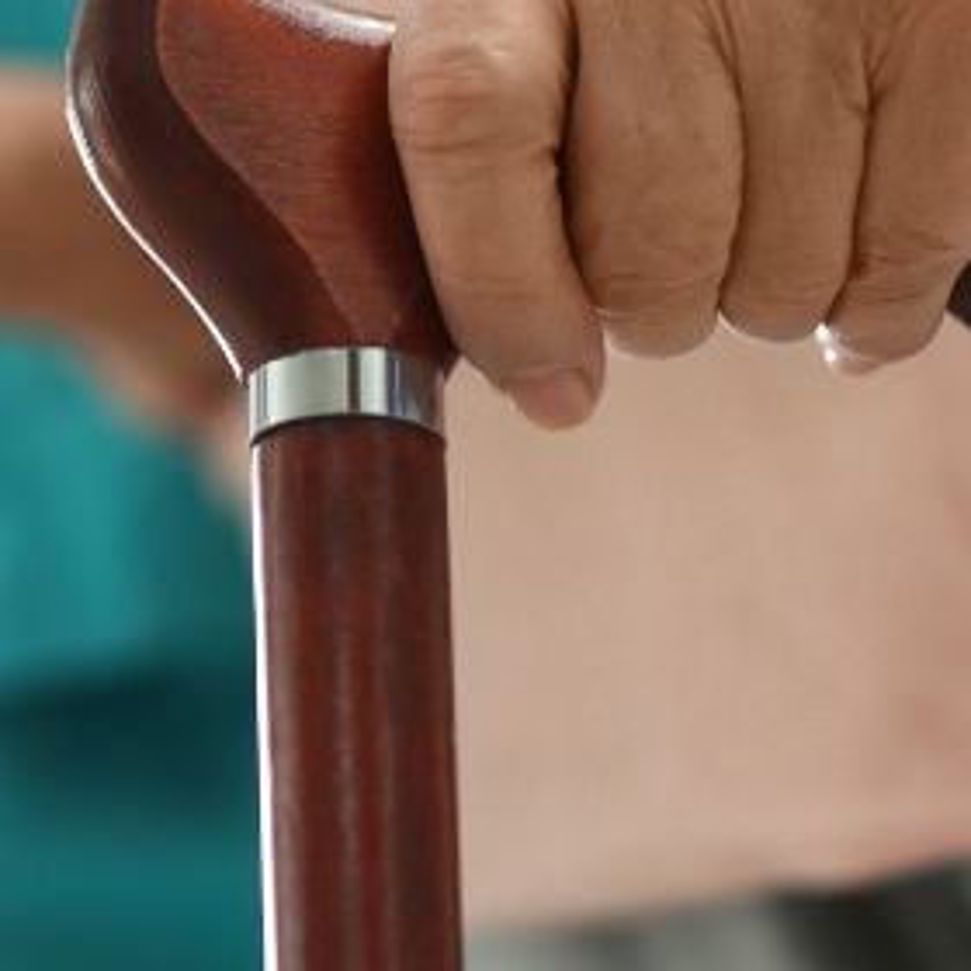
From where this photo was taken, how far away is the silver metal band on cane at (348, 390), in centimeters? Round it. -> 62
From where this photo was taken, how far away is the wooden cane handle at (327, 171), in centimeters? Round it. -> 62
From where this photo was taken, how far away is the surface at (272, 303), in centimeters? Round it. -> 62
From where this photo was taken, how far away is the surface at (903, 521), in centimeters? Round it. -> 77
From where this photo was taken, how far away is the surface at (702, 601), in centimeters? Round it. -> 80
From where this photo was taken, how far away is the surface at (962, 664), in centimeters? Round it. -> 75
